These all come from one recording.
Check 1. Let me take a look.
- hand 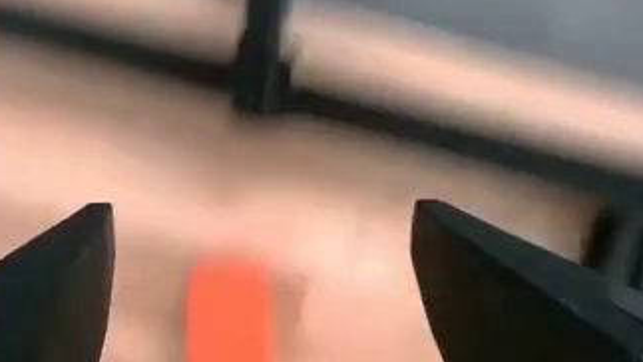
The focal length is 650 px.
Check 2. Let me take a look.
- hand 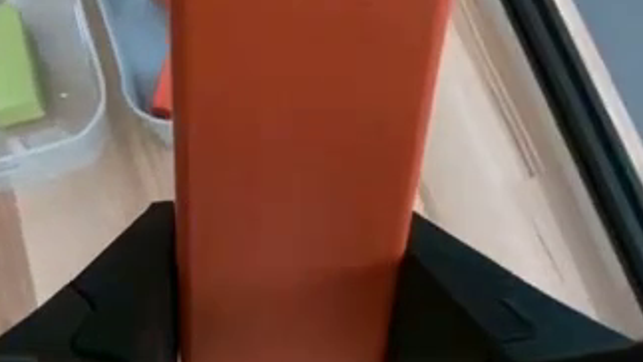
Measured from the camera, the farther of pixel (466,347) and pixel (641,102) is pixel (641,102).
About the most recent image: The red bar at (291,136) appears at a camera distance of 7.8 centimeters.
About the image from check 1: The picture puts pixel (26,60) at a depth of 24.9 centimeters.
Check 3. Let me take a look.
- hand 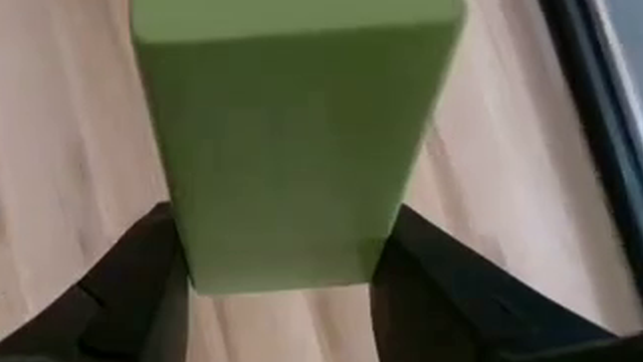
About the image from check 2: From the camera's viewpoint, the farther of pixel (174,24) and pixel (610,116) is pixel (610,116).
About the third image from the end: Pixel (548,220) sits 28.0 centimeters from the camera.
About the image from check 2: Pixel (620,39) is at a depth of 148.6 centimeters.
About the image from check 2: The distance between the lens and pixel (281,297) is 9.0 centimeters.
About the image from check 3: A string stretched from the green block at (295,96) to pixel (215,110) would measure 0.8 centimeters.
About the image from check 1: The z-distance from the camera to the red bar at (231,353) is 23.8 centimeters.
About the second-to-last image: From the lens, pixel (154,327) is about 7.9 centimeters away.
